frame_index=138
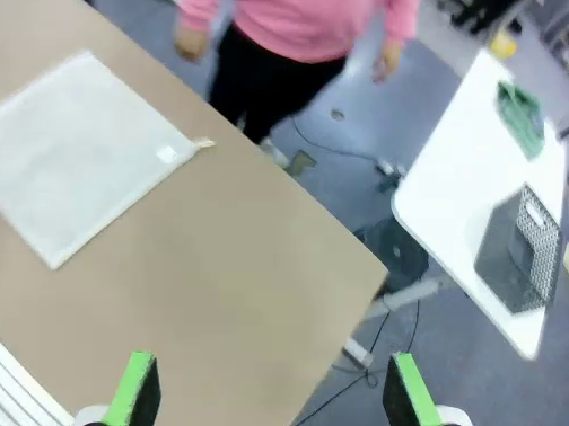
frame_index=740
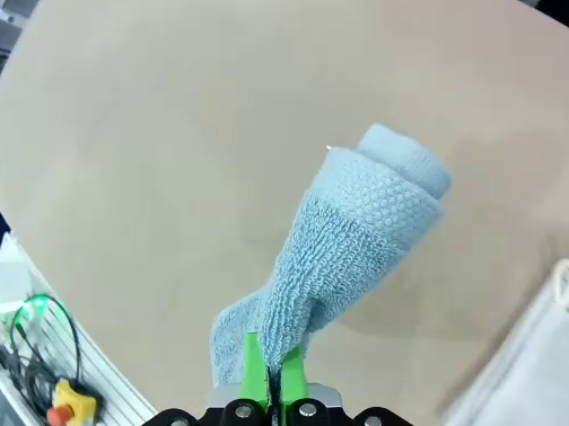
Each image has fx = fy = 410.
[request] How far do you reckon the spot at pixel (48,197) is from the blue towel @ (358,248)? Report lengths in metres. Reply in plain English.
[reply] Measured in 3D, the distance from the spot at pixel (48,197) to the blue towel @ (358,248) is 0.567 m.
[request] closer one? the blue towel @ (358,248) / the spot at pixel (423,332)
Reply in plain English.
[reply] Of the blue towel @ (358,248) and the spot at pixel (423,332), nearest the camera position is the blue towel @ (358,248).
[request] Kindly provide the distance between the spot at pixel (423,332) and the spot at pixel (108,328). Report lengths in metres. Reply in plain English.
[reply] A string stretched from the spot at pixel (423,332) to the spot at pixel (108,328) would measure 0.377 m.
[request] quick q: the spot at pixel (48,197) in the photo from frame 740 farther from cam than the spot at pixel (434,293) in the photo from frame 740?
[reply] Yes.
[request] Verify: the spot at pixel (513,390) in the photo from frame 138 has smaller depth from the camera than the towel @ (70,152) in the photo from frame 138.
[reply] No.
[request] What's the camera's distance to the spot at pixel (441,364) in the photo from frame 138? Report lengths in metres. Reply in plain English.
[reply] The spot at pixel (441,364) in the photo from frame 138 sits 1.848 m from the camera.
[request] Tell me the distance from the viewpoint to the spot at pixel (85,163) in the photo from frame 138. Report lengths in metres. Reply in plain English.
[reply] The photo places the spot at pixel (85,163) in the photo from frame 138 at a depth of 0.663 m.
